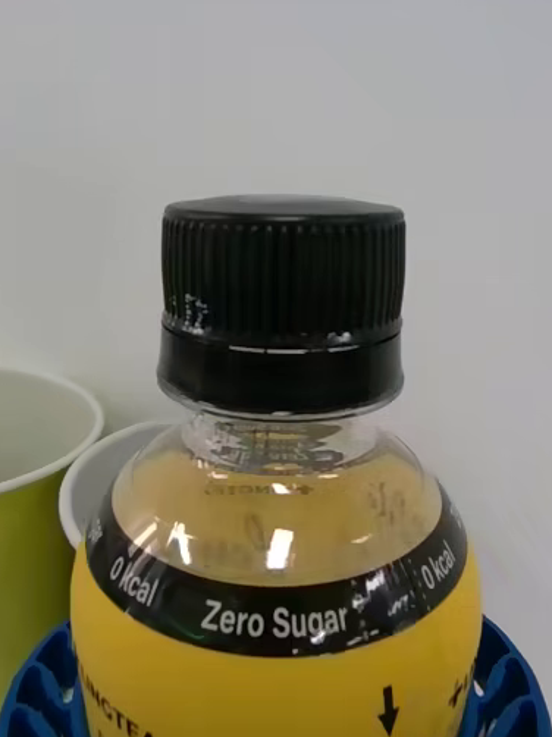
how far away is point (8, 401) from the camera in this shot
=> Roughly 449 millimetres from the viewpoint.
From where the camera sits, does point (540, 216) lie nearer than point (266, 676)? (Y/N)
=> N
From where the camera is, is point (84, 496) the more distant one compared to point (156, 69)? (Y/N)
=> N
